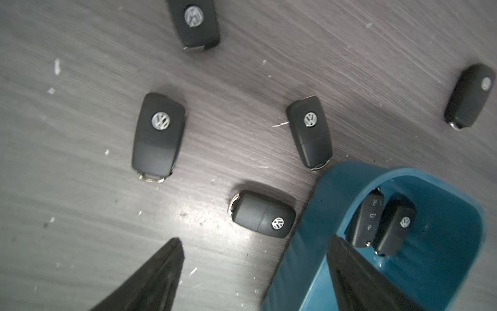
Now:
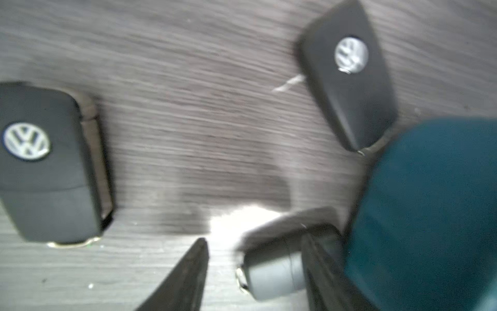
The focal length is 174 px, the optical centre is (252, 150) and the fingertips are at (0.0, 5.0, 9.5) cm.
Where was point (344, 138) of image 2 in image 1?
[304, 159]
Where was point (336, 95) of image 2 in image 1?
[302, 136]
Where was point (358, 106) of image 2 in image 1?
[312, 144]
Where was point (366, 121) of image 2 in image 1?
[315, 153]
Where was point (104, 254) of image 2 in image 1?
[157, 193]
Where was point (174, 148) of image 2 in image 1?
[215, 142]
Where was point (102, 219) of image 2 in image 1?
[171, 169]
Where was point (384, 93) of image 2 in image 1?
[325, 141]
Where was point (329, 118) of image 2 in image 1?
[298, 147]
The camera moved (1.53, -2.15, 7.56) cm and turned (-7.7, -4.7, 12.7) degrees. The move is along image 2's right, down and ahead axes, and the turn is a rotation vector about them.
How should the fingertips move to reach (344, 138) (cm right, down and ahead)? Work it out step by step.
Same point in image 1: (304, 159)
Lens distortion: small
Without the rotation = (304, 159) rotated by (7.7, 4.7, -12.7) degrees = (318, 122)
Shift in x = 318 - 344 = -26 px
Pixels from centre = 318 - 252 = 66 px
Depth = (focal length * move right - pixels from centre * move ahead) / shift = (174 * 1.53 - 66 * 7.56) / (-26) = (266.22 - 498.96) / (-26) = -232.74 / (-26) = 9.0 cm
Right of the camera = (x - centre x) * depth / focal length = (344 - 252) * 9.0 / 174 = 4.8 cm
Down from the camera = (y - centre y) * depth / focal length = (138 - 150) * 9.0 / 174 = -0.6 cm
Offset = (right, down, depth) - fingertips = (4.8, -0.6, 9.0) - (0.0, 5.0, 9.5) = (4.8, -5.6, -0.5) cm
Between the fingers? no
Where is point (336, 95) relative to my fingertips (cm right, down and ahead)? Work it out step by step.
Same point in image 1: (302, 136)
Lens distortion: small
Without the rotation = (302, 136) rotated by (7.7, 4.7, -12.7) degrees = (312, 99)
Shift in x = 312 - 336 = -24 px
Pixels from centre = 312 - 252 = 60 px
Depth = (focal length * move right - pixels from centre * move ahead) / shift = (174 * 1.53 - 60 * 7.56) / (-24) = (266.22 - 453.6) / (-24) = -187.38 / (-24) = 7.8 cm
Right of the camera ~ 3.8 cm
Down from the camera ~ -2.3 cm
Offset = (right, down, depth) - fingertips = (3.8, -2.3, 7.8) - (0.0, 5.0, 9.5) = (3.8, -7.3, -1.7) cm
Between the fingers? no
